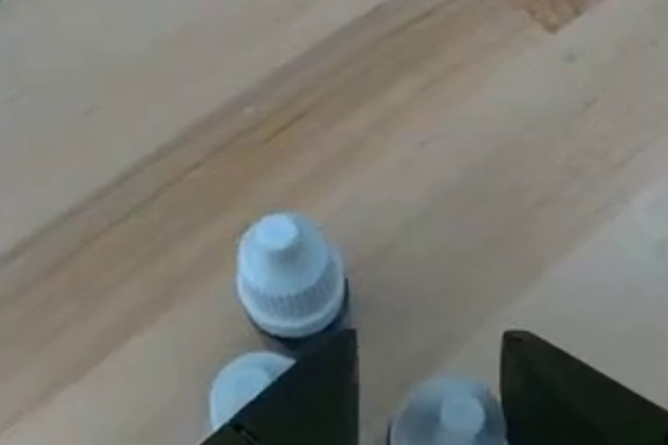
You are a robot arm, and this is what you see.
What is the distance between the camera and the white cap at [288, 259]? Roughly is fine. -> Approx. 0.11 m.
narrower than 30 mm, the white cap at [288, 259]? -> Yes.
